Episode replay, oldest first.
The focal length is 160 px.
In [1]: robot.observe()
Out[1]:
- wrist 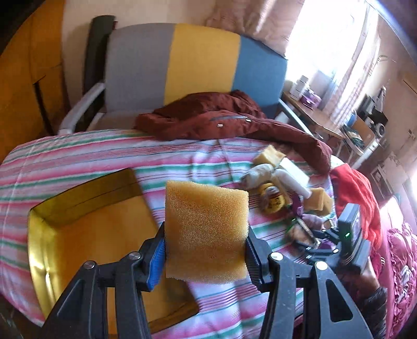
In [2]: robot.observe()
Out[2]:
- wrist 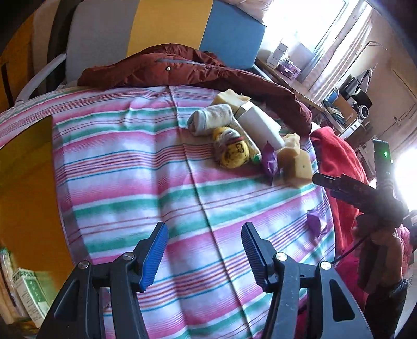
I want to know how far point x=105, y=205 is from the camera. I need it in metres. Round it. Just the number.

0.17

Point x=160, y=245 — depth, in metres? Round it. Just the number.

0.10

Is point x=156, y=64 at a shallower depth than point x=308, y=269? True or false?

false

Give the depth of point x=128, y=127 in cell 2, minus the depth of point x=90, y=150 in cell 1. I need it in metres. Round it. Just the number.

-0.12

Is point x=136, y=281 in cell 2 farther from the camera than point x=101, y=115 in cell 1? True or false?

false

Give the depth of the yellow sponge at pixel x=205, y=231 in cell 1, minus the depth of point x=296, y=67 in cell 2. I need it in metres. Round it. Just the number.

-0.86

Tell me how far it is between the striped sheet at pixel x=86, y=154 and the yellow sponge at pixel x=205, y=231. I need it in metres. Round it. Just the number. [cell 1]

0.42

